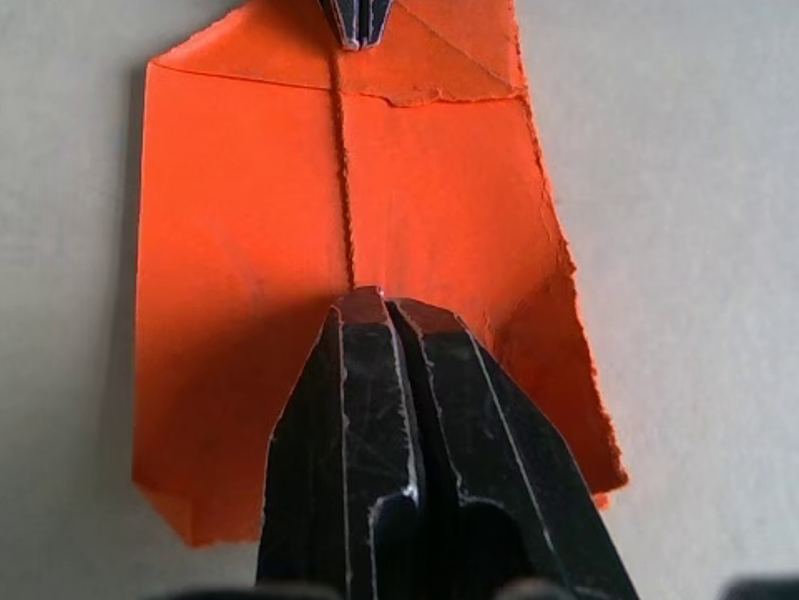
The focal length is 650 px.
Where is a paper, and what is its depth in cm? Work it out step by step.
Position in the image: (316, 170)
Edges: (141, 255), (541, 166)
Span in pixels = sqrt((541 - 141)**2 + (255 - 166)**2) = 410 px
Actual span ~ 7.4 cm
Distance from the camera = focal length * actual span / span in pixels = 650 * 7.4 / 410 = 11.7 cm
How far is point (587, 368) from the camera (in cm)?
10.7
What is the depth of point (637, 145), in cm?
12.8
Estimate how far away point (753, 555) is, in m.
0.101
